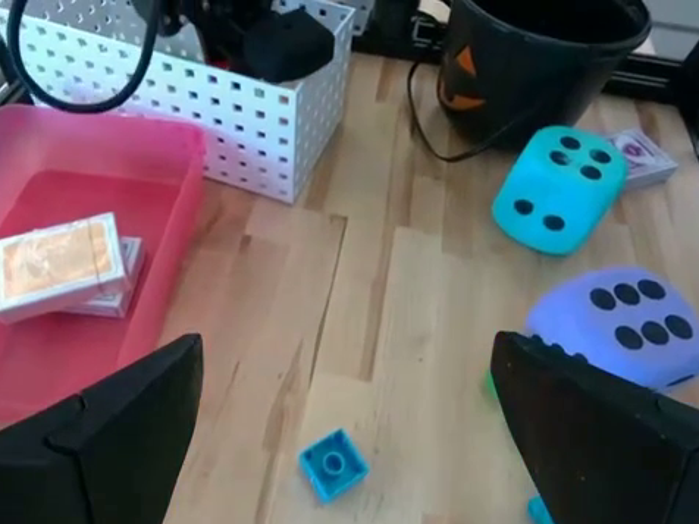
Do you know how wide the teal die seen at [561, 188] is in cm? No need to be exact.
Roughly 8 cm

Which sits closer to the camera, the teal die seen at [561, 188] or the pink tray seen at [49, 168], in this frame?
The teal die

